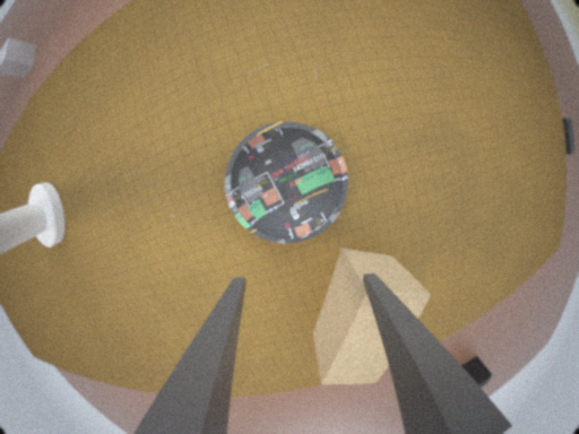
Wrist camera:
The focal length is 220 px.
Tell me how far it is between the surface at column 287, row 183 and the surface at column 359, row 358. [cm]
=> 15.8 centimetres.
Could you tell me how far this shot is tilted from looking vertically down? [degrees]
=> 15°.
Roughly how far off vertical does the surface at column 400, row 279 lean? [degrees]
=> 0°.
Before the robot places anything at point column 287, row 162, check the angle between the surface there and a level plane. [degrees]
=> 0°.
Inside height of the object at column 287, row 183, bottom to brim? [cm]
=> 2.1 centimetres.
